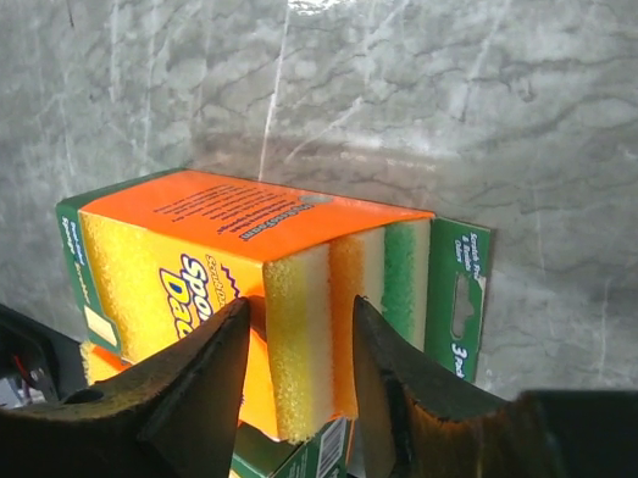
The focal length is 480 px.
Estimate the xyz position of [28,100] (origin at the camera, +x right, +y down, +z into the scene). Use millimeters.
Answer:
(-190, -91, 312)

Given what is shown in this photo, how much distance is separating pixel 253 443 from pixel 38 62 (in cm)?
25.8

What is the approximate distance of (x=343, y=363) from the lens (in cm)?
16.5

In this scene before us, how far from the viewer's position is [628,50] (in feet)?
0.415

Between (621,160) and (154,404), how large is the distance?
0.136 m

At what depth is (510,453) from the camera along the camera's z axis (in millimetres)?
35

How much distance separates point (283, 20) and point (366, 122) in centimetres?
5.1

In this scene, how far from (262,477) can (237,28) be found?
0.580 ft

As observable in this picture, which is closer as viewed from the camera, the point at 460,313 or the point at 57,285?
the point at 460,313

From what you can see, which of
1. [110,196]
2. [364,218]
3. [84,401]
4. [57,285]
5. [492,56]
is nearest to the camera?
[84,401]

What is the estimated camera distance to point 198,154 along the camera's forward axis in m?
0.235

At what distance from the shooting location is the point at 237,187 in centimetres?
20.7

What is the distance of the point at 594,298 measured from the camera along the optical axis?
0.499 ft

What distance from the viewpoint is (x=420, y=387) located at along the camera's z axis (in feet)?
0.262

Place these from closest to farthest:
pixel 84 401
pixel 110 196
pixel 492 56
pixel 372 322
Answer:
pixel 84 401 → pixel 372 322 → pixel 492 56 → pixel 110 196

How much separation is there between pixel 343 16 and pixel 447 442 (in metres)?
0.157

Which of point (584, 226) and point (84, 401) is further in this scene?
point (584, 226)

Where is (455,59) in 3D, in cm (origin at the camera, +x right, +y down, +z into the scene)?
(4.3, -5.7, 15.2)

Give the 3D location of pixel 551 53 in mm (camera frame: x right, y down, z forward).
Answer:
(66, -53, 136)

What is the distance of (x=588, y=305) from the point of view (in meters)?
0.154

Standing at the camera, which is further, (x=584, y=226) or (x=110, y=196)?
(x=110, y=196)

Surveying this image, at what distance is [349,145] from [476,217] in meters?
0.055

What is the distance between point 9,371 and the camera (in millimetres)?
479
